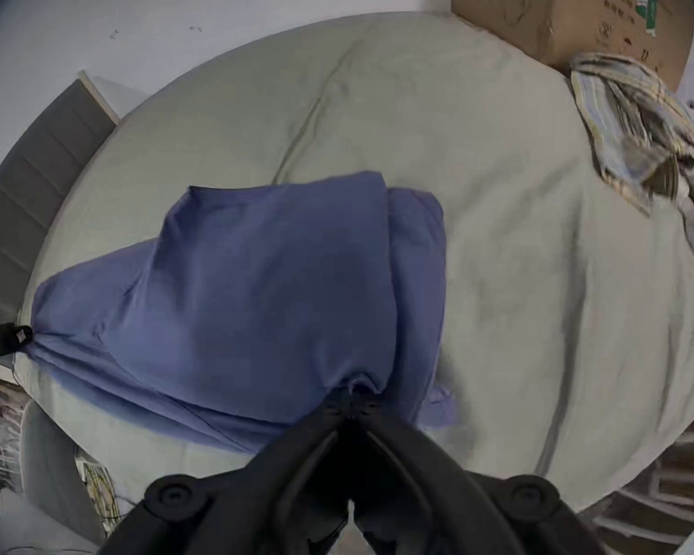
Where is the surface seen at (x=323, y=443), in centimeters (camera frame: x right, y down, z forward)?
(-0.7, 5.1, 6.8)

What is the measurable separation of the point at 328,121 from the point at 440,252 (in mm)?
188

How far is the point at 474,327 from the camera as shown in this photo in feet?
0.424

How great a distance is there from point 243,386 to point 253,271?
0.078 metres

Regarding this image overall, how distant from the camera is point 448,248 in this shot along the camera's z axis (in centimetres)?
15.3

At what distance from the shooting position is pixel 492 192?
165 mm

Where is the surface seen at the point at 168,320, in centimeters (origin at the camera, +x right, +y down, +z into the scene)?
(-14.0, 3.2, 16.9)

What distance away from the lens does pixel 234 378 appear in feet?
0.478

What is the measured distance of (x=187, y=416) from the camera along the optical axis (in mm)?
140

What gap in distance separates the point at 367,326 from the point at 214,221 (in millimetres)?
162

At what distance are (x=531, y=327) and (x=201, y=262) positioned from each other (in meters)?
0.238

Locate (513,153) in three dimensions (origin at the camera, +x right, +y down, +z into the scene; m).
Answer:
(0.147, -0.112, 0.179)

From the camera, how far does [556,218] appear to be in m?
0.146

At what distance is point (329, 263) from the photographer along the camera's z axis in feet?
0.536

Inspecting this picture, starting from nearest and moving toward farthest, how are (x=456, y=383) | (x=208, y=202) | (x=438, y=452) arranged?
(x=438, y=452) → (x=456, y=383) → (x=208, y=202)

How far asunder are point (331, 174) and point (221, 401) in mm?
187

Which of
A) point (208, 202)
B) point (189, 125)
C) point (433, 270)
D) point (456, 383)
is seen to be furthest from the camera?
point (189, 125)

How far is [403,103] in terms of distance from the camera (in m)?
0.232

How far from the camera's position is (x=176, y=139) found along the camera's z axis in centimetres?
31.4

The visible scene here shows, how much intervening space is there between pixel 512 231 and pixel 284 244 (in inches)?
6.22

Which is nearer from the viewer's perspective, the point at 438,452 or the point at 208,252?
the point at 438,452

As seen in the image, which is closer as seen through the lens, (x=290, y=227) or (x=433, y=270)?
(x=433, y=270)

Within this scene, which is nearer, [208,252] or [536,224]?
[536,224]
